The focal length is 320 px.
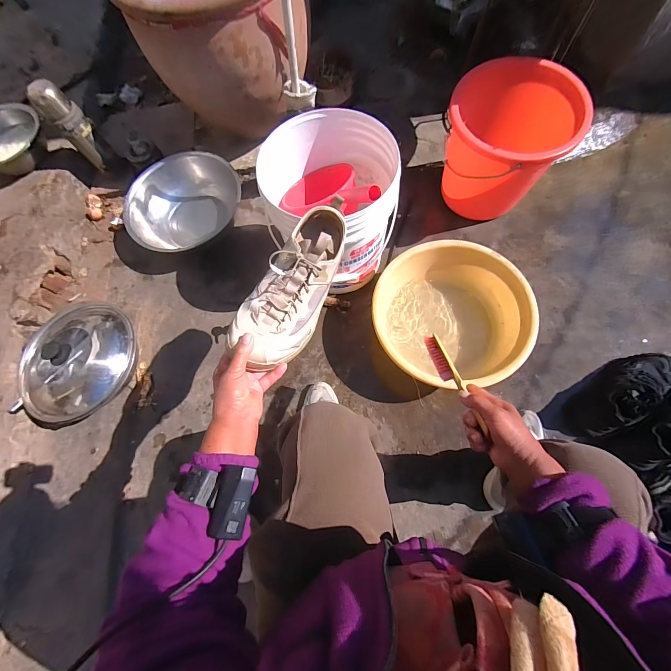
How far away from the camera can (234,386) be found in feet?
1.346

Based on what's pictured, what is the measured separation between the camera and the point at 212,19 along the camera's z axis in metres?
0.772

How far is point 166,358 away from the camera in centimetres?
99.3

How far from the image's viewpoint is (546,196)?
1120 millimetres

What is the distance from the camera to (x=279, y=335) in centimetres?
45.8

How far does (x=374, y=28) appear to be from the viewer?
130.8 cm

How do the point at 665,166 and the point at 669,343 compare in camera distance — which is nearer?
the point at 669,343

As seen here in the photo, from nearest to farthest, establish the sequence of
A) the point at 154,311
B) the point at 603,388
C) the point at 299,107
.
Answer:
the point at 603,388 < the point at 299,107 < the point at 154,311

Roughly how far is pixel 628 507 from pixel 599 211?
1.090 m

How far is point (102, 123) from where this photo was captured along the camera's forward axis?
136.9 cm

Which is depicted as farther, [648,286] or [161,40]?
[648,286]

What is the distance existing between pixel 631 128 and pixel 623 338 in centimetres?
89.3

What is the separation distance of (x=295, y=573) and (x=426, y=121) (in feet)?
4.796

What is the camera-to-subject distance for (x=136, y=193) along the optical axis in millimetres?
1106

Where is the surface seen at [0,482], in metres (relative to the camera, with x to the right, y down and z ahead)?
(-0.876, 0.384, 0.830)

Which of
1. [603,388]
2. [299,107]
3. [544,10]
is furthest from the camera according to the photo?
[544,10]

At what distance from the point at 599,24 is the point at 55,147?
199.6cm

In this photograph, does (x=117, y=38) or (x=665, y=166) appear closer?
(x=665, y=166)

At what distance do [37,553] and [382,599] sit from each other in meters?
1.121

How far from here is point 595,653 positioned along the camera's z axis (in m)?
0.177

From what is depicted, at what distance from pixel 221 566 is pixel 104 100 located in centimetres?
184.3

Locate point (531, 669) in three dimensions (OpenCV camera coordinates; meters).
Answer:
(0.092, 0.157, 0.149)

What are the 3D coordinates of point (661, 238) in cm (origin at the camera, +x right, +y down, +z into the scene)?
(104.5, -31.2, 101.8)
